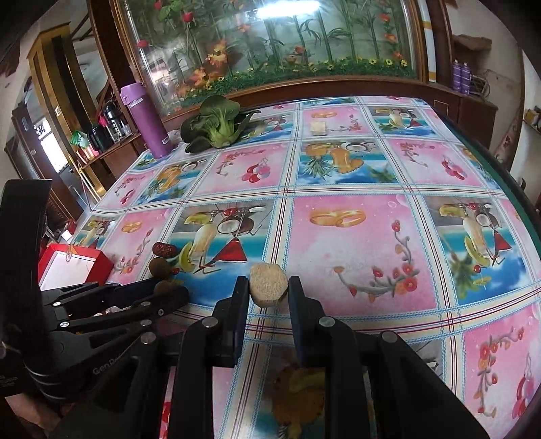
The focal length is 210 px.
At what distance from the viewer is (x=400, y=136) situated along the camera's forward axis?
27.9cm

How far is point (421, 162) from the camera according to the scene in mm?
220

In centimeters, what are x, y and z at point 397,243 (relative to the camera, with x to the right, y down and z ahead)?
(11.1, 1.3, 15.5)

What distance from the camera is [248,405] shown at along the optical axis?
99 millimetres

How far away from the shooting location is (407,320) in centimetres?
11.1

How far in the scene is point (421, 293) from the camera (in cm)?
12.0

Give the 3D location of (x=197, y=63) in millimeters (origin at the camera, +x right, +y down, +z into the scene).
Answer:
(-436, -1024, 933)

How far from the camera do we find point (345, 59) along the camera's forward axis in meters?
0.85

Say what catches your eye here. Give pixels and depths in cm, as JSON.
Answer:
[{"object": "tan chunk", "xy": [269, 283], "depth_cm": 11.6}]

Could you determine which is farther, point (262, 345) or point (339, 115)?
point (339, 115)

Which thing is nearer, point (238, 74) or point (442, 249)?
point (442, 249)

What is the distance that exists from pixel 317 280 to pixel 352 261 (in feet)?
0.11

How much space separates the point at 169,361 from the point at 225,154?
34.9 centimetres

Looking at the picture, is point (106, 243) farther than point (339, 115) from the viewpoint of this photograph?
No

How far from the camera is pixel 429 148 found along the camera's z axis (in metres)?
0.24

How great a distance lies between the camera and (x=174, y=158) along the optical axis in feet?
1.38

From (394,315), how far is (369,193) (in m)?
0.13

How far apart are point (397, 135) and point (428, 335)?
1.045 ft
